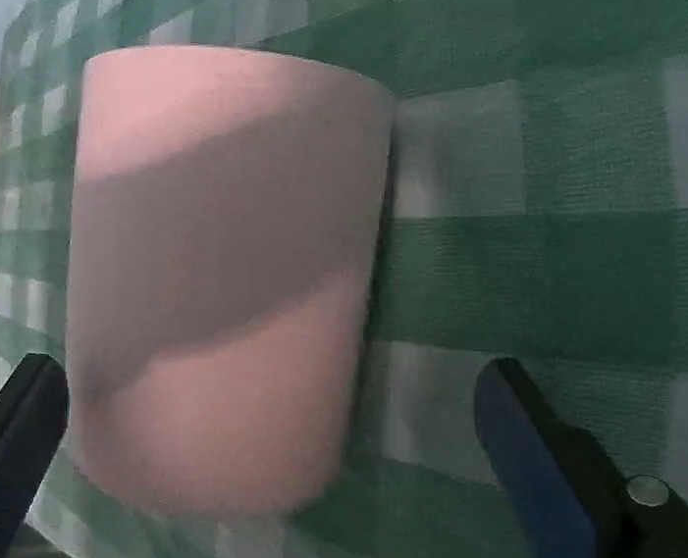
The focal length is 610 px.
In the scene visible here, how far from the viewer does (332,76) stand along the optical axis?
116 millimetres

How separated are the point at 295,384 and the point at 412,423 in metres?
0.033

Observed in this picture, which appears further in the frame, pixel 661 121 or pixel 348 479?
pixel 348 479

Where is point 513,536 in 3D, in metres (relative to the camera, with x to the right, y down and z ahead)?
(0.038, 0.057, 0.121)

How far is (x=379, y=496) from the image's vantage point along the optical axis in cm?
14.7

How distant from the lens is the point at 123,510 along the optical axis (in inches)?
9.31

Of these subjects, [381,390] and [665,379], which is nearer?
[665,379]

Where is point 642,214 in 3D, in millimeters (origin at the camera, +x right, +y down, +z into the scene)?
(59, -11, 109)

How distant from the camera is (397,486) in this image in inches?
5.65

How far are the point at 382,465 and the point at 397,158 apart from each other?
3.06 inches

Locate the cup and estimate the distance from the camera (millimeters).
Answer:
(223,279), 115 millimeters

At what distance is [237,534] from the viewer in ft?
0.600

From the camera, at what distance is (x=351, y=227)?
0.129 meters

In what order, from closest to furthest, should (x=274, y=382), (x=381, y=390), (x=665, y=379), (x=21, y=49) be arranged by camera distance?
(x=665, y=379), (x=274, y=382), (x=381, y=390), (x=21, y=49)

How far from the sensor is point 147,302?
11.5cm

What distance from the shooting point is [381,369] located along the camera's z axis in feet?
0.493

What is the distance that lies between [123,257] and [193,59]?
0.042 meters

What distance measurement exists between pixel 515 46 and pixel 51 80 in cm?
33.4
